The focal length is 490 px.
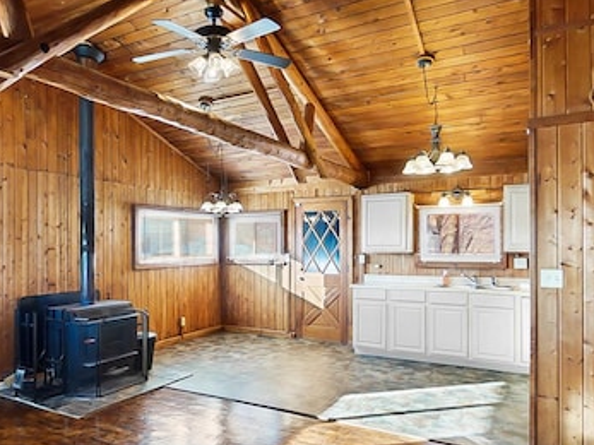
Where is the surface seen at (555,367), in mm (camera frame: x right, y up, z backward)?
(1690, -972, -3451)

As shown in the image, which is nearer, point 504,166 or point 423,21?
point 423,21

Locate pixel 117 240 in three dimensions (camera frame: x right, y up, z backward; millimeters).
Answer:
(-2453, -248, -6457)

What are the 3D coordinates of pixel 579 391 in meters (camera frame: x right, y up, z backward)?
(1.81, -1.11, -3.39)

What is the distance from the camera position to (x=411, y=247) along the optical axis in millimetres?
7120

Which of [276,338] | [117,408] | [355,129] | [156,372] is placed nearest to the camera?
[117,408]

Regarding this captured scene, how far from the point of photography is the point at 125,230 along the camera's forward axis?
21.7 feet

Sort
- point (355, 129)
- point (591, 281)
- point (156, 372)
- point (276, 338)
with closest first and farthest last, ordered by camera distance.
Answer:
point (591, 281)
point (156, 372)
point (355, 129)
point (276, 338)

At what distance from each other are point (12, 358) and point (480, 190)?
6.05m

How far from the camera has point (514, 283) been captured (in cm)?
664

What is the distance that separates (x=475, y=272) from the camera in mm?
6900

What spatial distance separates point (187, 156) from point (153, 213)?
4.11 ft

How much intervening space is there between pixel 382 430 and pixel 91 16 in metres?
3.71

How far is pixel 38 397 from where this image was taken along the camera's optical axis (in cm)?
446

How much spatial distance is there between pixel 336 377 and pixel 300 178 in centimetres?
253

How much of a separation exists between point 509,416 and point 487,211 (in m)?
3.10

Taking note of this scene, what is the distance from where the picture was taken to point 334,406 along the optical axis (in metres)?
4.58

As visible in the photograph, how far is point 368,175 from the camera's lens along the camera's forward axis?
7.54 meters

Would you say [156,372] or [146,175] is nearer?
[156,372]

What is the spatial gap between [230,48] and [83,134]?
231 centimetres

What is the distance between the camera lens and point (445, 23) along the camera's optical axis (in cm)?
486

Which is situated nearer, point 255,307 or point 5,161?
point 5,161

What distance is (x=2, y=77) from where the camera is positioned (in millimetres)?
2789
